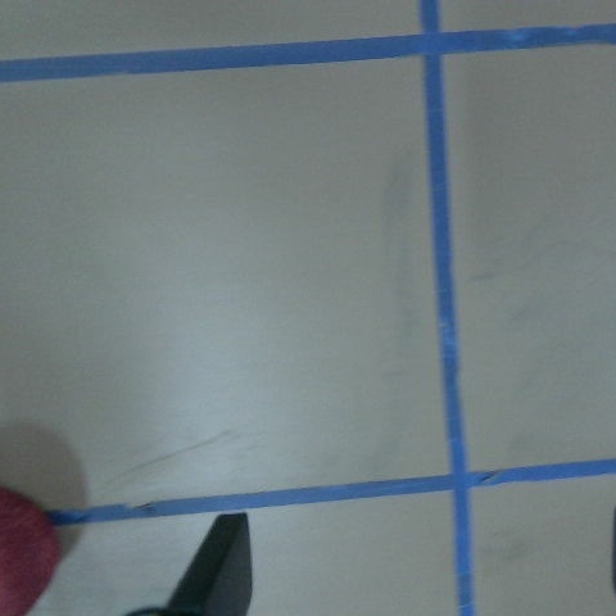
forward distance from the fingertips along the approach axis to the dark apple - 0.134 metres
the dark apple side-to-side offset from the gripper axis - 0.201 metres left
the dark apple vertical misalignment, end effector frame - 0.079 metres down
